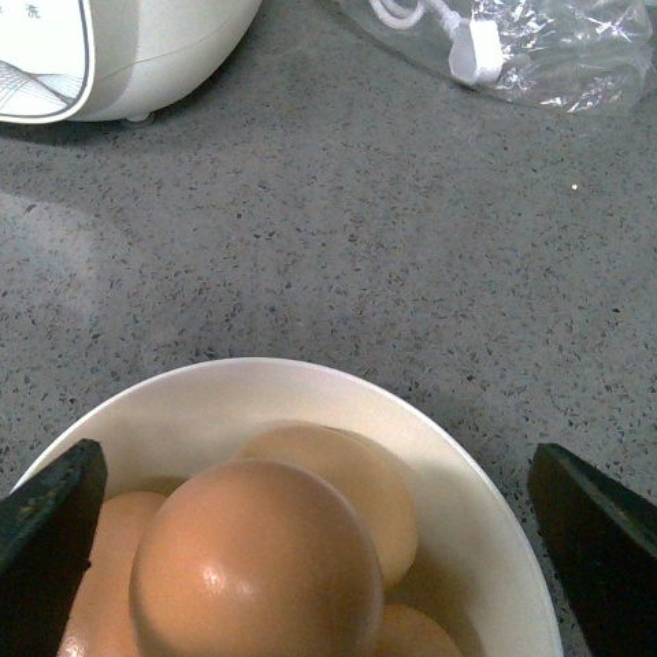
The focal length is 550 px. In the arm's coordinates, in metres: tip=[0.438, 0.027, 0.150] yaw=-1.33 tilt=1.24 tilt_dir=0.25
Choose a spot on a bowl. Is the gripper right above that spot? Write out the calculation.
Bowl: pixel (178, 423)
Going straight down, the gripper lands at: (294, 579)
Error right in the picture ≈ -0.030 m
Error up in the picture ≈ 0.026 m
Picture right, in the arm's axes = (cos(yaw), sin(yaw)) = (cos(-1.33), sin(-1.33)) = (0.238, -0.971)
Picture up, in the arm's axes = (-sin(yaw), cos(yaw)) = (0.971, 0.238)
Move = error right · picture right + error up · picture up = -0.030 · (0.238, -0.971) + 0.026 · (0.971, 0.238) = (0.018, 0.035) m
New position = tip + move = (0.438, 0.027) + (0.018, 0.035) = (0.456, 0.062) m
Distance to move = √(0.018² + 0.035²) = 0.039 m
Lined up (within 0.02 m)? 0.039 ≥ 0.02, so no
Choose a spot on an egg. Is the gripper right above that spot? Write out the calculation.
Egg: pixel (258, 561)
Going straight down, the gripper lands at: (294, 579)
Error right in the picture ≈ -0.008 m
Error up in the picture ≈ -0.024 m (measured in the arm's xy plane; from this camera angle, the point appears above the landing spot)
Picture right, in the arm's axes = (cos(yaw), sin(yaw)) = (cos(-1.33), sin(-1.33)) = (0.238, -0.971)
Picture up, in the arm's axes = (-sin(yaw), cos(yaw)) = (0.971, 0.238)
Move = error right · picture right + error up · picture up = -0.008 · (0.238, -0.971) + (-0.024) · (0.971, 0.238) = (-0.025, 0.002) m
New position = tip + move = (0.438, 0.027) + (-0.025, 0.002) = (0.413, 0.029) m
Distance to move = √((-0.025)² + 0.002²) = 0.025 m
Lined up (within 0.02 m)? 0.025 ≥ 0.02, so no
